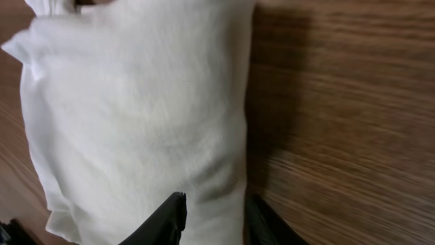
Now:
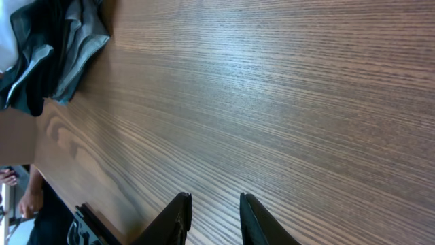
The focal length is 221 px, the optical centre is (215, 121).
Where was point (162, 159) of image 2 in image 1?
hidden
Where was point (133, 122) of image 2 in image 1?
hidden
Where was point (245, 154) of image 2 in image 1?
hidden
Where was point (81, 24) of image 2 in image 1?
out of view
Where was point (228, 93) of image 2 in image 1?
hidden
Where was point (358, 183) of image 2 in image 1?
[360, 234]
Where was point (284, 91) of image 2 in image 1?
hidden
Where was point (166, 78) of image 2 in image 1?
hidden
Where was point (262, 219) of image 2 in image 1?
on the gripper
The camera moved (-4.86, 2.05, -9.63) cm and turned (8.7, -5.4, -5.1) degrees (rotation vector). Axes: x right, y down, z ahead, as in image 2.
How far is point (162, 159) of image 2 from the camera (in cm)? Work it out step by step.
Same point in image 1: hidden, so can't triangulate
Depth ≈ 33.1 cm
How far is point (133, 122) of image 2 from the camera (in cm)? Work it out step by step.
Same point in image 1: hidden, so can't triangulate
Depth ≈ 37.4 cm
